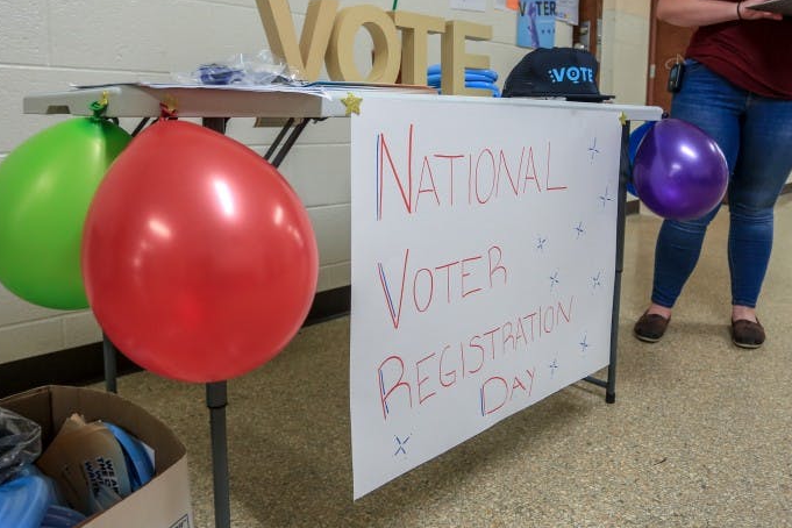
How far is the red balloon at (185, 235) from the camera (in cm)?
54.7
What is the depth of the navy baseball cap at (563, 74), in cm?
130.0
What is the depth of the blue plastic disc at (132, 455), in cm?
73.3
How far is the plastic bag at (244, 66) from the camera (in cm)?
86.9
